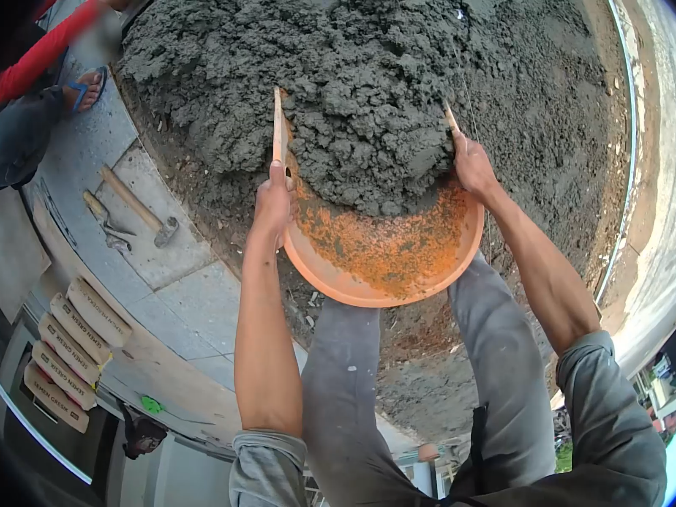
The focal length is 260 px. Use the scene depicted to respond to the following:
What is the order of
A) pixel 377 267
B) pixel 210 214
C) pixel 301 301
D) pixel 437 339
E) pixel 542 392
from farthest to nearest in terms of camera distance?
1. pixel 437 339
2. pixel 301 301
3. pixel 210 214
4. pixel 377 267
5. pixel 542 392

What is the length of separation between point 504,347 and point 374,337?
0.245m

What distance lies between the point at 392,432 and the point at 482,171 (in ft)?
6.982

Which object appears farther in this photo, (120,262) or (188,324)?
(188,324)

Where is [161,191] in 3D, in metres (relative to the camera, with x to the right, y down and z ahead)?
(-0.454, -0.156, 0.539)

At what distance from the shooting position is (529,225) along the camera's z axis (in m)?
0.279

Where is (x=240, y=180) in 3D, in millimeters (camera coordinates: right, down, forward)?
(-224, -166, 549)

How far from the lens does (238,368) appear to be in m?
0.269

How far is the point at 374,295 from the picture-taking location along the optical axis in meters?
0.446

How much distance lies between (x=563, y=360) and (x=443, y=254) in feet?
1.009

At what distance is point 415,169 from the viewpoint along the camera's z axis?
1.291 feet

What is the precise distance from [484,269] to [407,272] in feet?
0.513

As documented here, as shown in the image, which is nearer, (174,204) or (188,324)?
(174,204)

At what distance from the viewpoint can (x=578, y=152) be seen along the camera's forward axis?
525 mm

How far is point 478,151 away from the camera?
34.0cm

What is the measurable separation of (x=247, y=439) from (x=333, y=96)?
458 millimetres

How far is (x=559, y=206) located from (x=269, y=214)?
34.78 inches

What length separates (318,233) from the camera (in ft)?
1.609

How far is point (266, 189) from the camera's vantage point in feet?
1.167

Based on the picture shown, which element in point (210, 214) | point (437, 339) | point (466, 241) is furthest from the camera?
point (437, 339)

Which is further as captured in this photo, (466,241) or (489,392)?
(466,241)

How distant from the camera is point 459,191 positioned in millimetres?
442

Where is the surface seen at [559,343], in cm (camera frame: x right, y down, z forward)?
(27.0, 11.2, 21.9)
